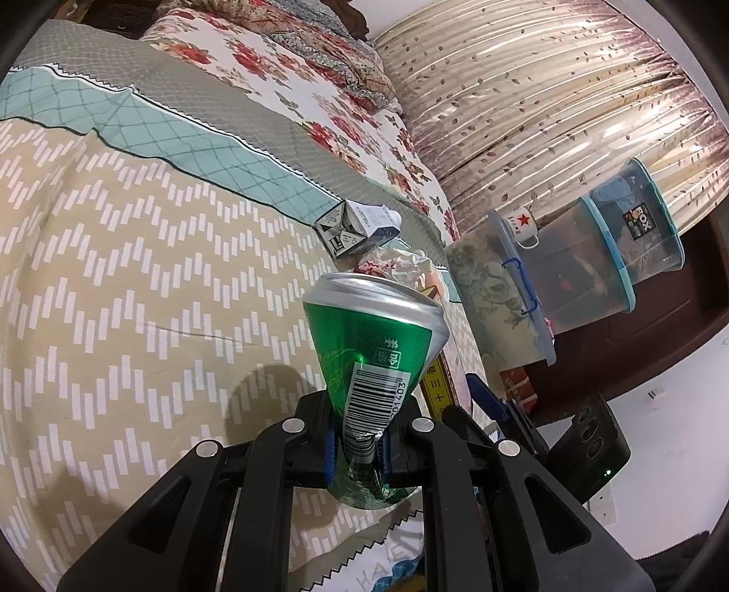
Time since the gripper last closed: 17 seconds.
In terms of distance to the camera, which is greater: the mug near column 524, row 222 or pixel column 344, row 542?
The mug near column 524, row 222 lies farther out.
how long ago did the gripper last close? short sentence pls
The gripper last closed 17 seconds ago.
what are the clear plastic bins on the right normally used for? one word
Storage
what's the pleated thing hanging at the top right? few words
a shiny beige curtain
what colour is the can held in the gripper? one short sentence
The can is green with a silver end.
Estimate depth: the box near column 359, row 225. Answer in m. Round it.
0.26 metres from the camera.
